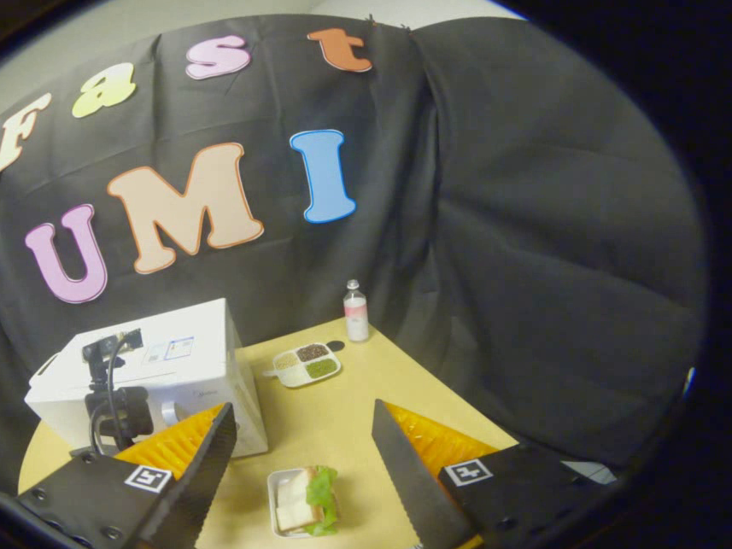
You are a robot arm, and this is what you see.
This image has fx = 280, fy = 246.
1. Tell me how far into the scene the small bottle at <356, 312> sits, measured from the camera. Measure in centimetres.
68.3 cm
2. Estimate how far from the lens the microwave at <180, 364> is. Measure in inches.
11.5 in
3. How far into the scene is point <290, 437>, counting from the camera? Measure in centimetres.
41.2 cm
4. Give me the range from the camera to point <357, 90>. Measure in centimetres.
65.3 cm
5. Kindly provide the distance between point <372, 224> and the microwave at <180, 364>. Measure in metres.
0.658 m
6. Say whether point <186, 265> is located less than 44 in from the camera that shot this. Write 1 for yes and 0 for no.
1
